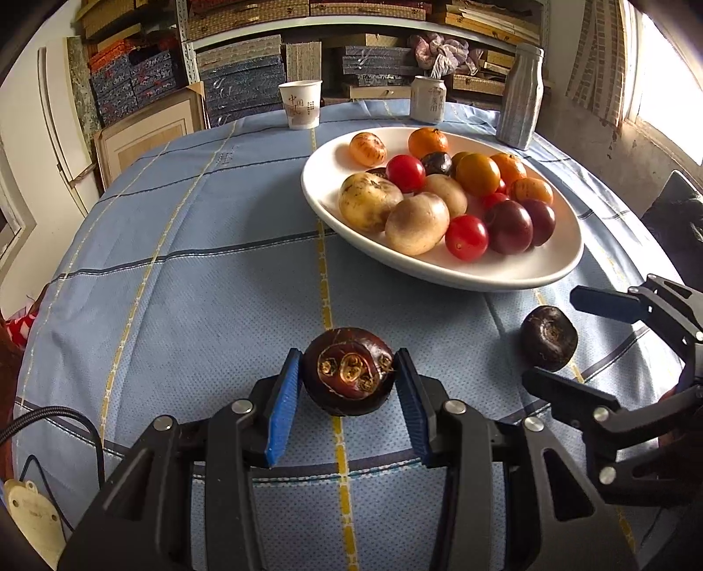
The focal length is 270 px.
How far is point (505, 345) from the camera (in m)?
0.14
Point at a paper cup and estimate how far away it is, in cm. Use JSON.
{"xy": [301, 95], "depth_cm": 34.2}
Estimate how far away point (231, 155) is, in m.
0.33
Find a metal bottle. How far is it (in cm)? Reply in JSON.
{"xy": [523, 92], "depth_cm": 29.1}
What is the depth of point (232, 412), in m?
0.07
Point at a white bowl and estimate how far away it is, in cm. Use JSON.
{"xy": [545, 264], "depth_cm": 16.5}
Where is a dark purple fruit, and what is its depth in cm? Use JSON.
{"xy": [347, 373], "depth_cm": 10.5}
